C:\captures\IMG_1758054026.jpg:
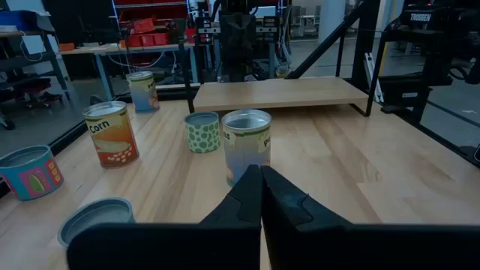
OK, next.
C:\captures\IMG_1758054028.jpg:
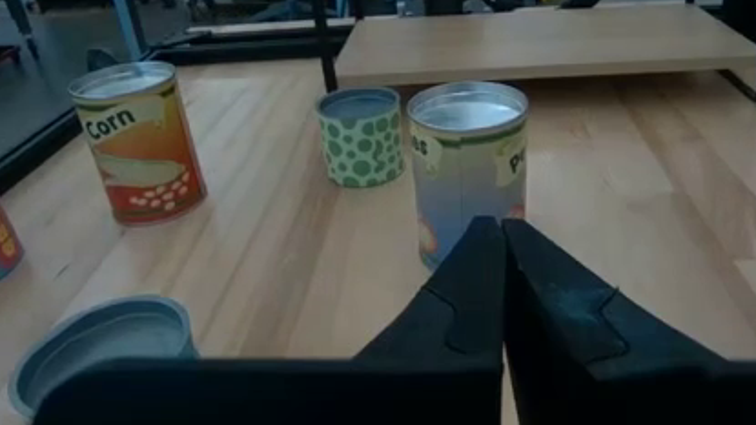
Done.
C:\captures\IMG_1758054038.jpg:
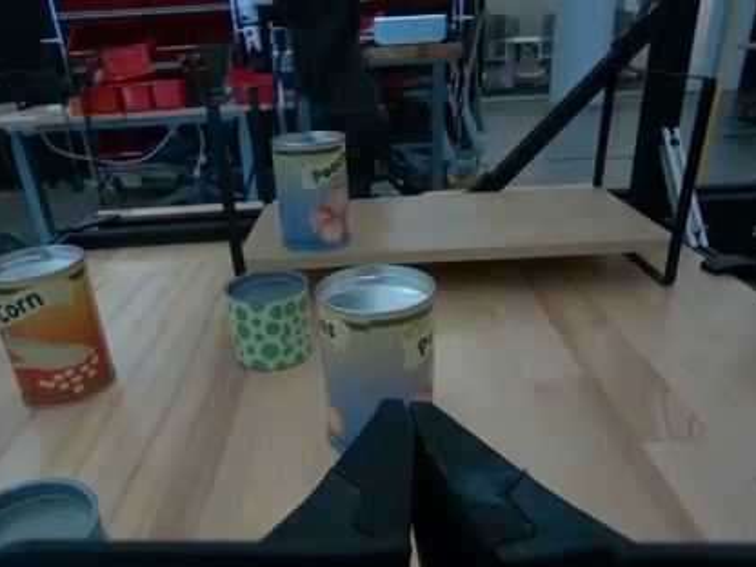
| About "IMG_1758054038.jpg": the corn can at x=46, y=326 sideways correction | 22.9cm left. |
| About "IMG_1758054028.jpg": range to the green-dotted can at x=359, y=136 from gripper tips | 34.2cm. |
